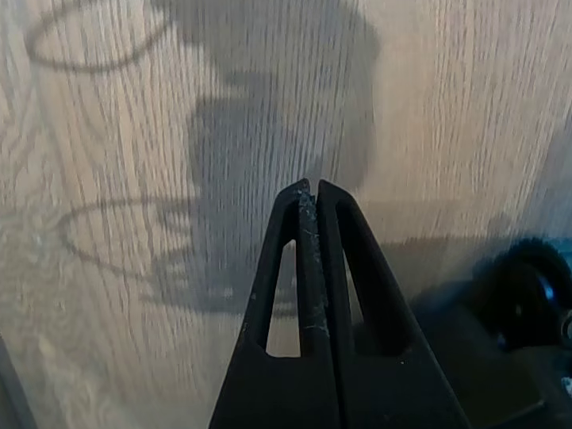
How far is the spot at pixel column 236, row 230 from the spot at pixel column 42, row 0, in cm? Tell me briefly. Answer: roughly 25.5 centimetres
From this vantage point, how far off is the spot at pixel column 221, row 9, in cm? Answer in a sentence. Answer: Its depth is about 39.3 centimetres.
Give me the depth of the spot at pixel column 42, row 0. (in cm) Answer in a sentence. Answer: That's 37.3 centimetres.
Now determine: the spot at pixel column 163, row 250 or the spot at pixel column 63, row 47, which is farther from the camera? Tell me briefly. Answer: the spot at pixel column 163, row 250
